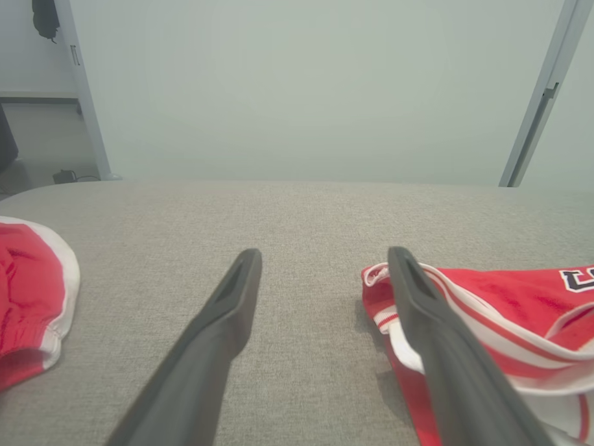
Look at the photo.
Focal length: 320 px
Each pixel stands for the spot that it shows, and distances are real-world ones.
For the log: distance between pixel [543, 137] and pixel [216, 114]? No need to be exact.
Around 79 centimeters
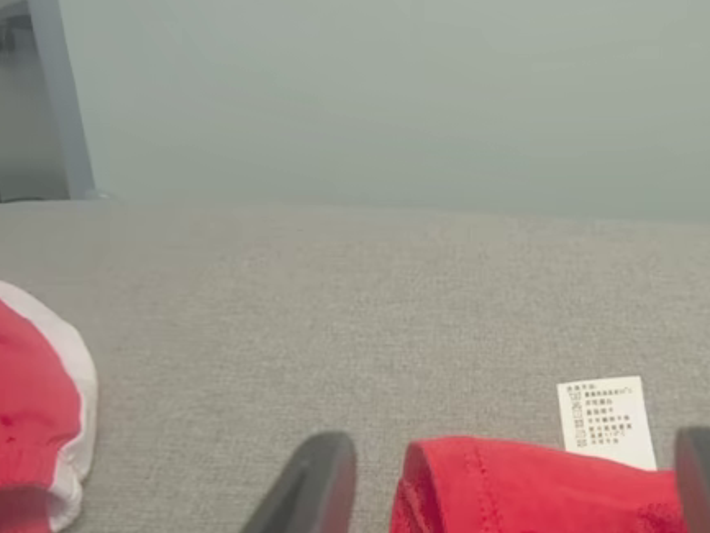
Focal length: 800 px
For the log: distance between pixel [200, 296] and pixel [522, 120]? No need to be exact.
Around 48 centimeters
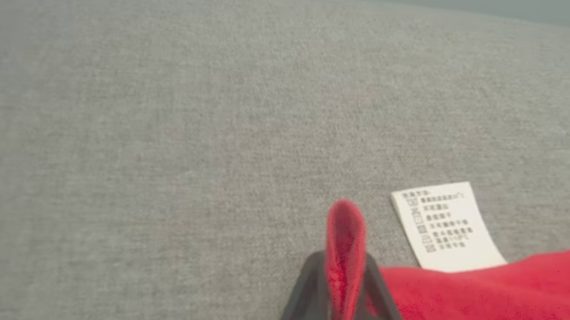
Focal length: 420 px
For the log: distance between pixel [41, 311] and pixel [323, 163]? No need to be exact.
Around 9 centimeters
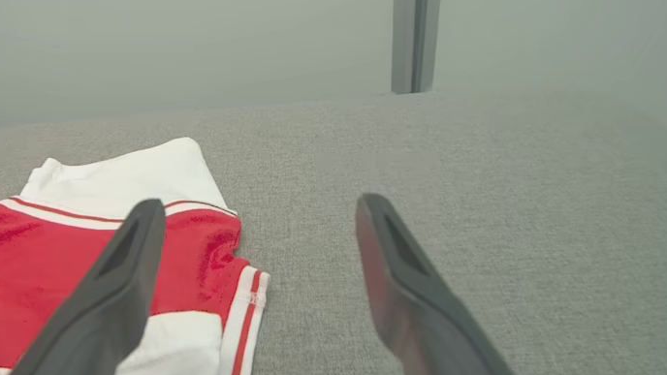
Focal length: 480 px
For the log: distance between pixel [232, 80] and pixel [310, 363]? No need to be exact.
Around 60 centimeters
